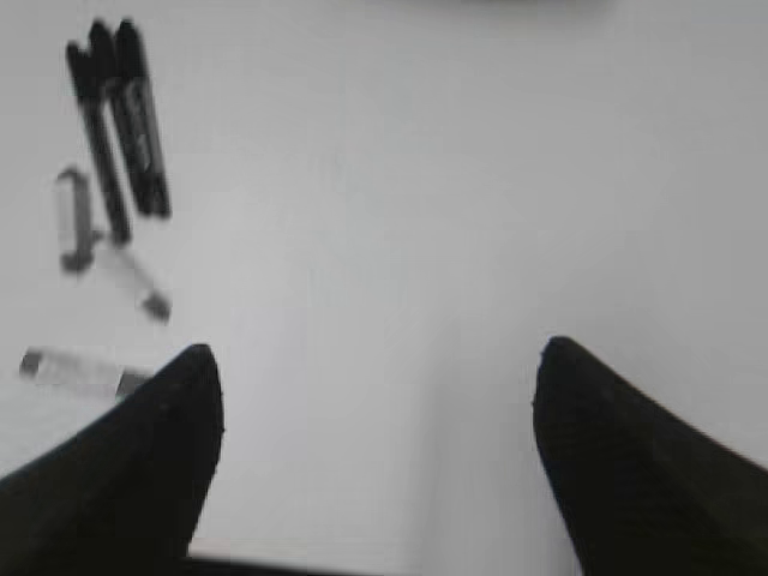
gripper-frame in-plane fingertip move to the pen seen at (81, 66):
0.169m left, 0.036m up
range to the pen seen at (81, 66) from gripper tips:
0.319m
